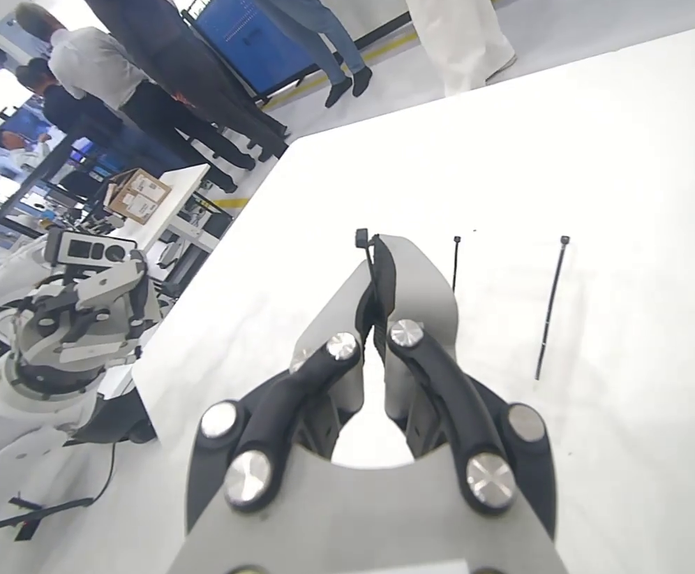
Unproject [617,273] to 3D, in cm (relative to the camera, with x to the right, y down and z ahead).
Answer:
(18.8, -0.9, 18.7)

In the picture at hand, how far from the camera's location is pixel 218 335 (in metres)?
0.529

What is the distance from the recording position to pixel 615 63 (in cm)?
24.4

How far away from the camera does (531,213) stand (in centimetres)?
24.8

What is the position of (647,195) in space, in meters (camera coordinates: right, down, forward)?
(0.220, -0.066, 0.188)

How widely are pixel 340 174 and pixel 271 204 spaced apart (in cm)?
18.2

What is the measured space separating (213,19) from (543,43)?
8.763ft

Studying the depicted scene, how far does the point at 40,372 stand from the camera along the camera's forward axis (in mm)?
329

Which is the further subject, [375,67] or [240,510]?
[375,67]

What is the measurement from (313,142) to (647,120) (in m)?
0.556

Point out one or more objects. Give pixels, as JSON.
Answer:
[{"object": "black zip tie", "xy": [363, 238]}]

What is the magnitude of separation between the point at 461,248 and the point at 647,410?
0.179 meters

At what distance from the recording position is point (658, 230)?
0.177 m

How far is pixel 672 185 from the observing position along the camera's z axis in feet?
0.588

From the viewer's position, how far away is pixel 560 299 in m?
0.207

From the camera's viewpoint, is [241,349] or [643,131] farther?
[241,349]

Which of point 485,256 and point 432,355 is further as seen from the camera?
point 485,256

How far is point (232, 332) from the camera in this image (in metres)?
0.505
